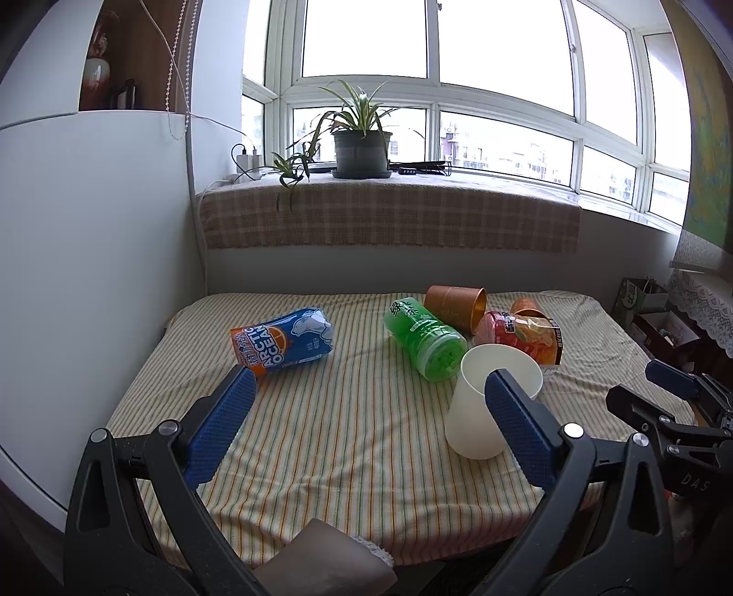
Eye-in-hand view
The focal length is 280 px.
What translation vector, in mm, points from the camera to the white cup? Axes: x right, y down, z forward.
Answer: (91, 123, 205)
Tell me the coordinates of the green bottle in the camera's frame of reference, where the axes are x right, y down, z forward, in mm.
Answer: (73, 63, 294)
